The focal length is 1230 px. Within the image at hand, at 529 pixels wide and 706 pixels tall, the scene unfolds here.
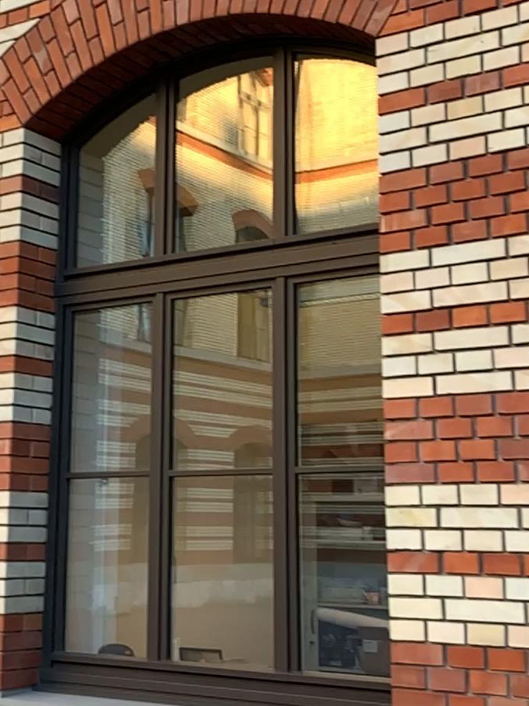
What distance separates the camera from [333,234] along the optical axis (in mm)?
4664

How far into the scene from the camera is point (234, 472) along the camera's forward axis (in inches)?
190

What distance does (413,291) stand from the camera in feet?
13.6

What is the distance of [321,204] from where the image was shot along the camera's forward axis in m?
4.71

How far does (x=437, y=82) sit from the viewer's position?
420 centimetres

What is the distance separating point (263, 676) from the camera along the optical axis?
4.71 metres

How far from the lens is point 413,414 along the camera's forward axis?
4.08 meters

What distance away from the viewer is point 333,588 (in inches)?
177

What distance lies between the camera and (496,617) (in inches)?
152
